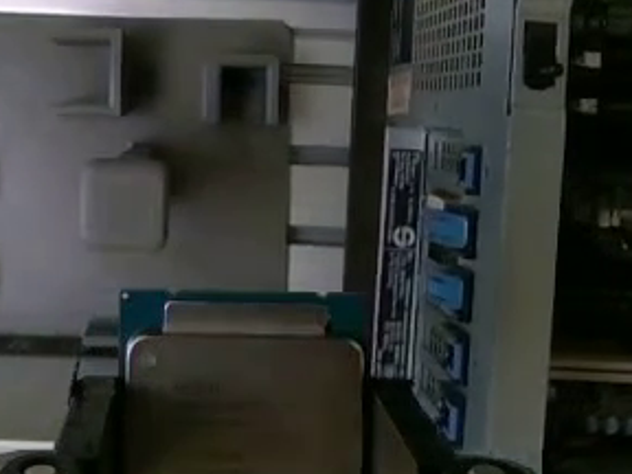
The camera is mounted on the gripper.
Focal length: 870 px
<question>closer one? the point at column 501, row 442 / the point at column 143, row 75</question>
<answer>In the comparison between the point at column 501, row 442 and the point at column 143, row 75, the closer to the camera is the point at column 501, row 442.</answer>
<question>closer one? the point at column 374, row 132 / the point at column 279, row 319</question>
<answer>In the comparison between the point at column 374, row 132 and the point at column 279, row 319, the closer to the camera is the point at column 279, row 319.</answer>
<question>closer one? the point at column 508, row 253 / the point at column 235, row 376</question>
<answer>In the comparison between the point at column 508, row 253 and the point at column 235, row 376, the closer to the camera is the point at column 235, row 376.</answer>
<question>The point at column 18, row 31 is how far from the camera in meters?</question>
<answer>In this image, the depth of the point at column 18, row 31 is roughly 0.394 m.</answer>
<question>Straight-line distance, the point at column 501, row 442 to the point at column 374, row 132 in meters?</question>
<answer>The point at column 501, row 442 and the point at column 374, row 132 are 0.177 m apart.</answer>
